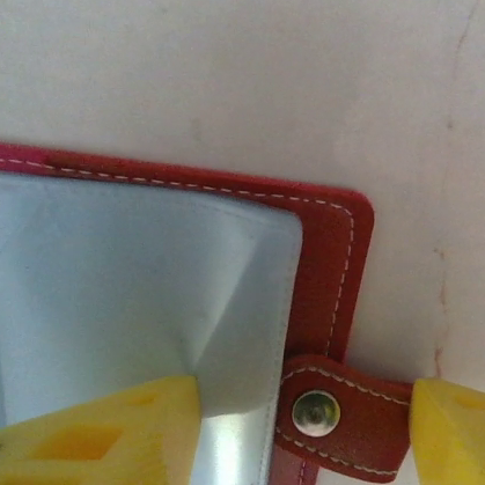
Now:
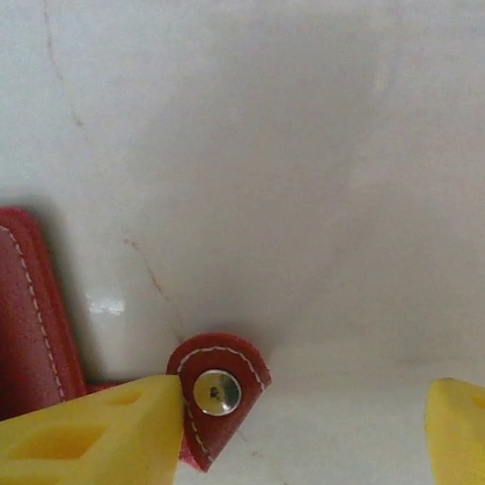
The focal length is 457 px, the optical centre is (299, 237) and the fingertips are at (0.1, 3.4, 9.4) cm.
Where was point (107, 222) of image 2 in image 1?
[428, 229]
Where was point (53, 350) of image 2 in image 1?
[337, 324]
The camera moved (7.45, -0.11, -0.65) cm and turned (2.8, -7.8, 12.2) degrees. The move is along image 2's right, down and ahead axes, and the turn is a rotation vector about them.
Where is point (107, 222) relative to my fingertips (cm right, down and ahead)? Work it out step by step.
Match in image 1: (428, 229)
Lens distortion: small
Corrected for the turn = (428, 229) rotated by (-2.8, 7.8, -12.2) degrees = (495, 216)
Disparity in x = 495 − 107 = 388 px
Pixels from centre = 495 − 299 = 196 px
Depth = (focal length × move right − pixels from centre × move ahead) ÷ disparity = (457 × 7.45 − 196 × (-0.65)) ÷ 388 = (3404.65 − (-127.4)) ÷ 388 = 3532.05 ÷ 388 = 9.1 cm
Right of the camera = (x − centre x) × depth ÷ focal length = (107 − 299) × 9.1 ÷ 457 = -3.8 cm
Down from the camera = (y − centre y) × depth ÷ focal length = (222 − 237) × 9.1 ÷ 457 = -0.3 cm
From the fingertips = (right, down, depth) − fingertips = (-3.8, -0.3, 9.1) − (0.1, 3.4, 9.4) = (-3.9, -3.7, -0.3) cm
Is that point where the fingertips would close? no
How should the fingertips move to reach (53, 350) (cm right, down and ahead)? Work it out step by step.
Match in image 1: (337, 324)
Lens distortion: small
Corrected for the turn = (337, 324) rotated by (-2.8, 7.8, -12.2) degrees = (422, 332)
Disparity in x = 422 − 53 = 369 px
Pixels from centre = 422 − 299 = 123 px
Depth = (focal length × move right − pixels from centre × move ahead) ÷ disparity = (457 × 7.45 − 123 × (-0.65)) ÷ 369 = (3404.65 − (-79.95)) ÷ 369 = 3484.6 ÷ 369 = 9.4 cm
Right of the camera = (x − centre x) × depth ÷ focal length = (53 − 299) × 9.4 ÷ 457 = -5.1 cm
Down from the camera = (y − centre y) × depth ÷ focal length = (350 − 237) × 9.4 ÷ 457 = 2.3 cm
From the fingertips = (right, down, depth) − fingertips = (-5.1, 2.3, 9.4) − (0.1, 3.4, 9.4) = (-5.2, -1.1, 0.0) cm
Is that point where the fingertips would close? no
